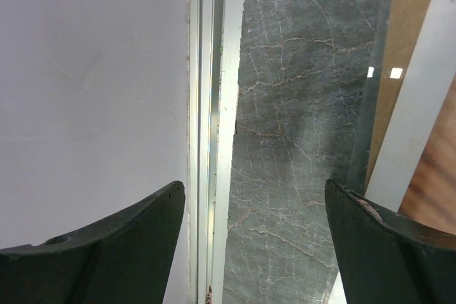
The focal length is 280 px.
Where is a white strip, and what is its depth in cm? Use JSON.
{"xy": [451, 17], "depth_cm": 9.9}
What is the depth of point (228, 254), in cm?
21.9
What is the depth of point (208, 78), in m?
0.223
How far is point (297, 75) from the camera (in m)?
0.141
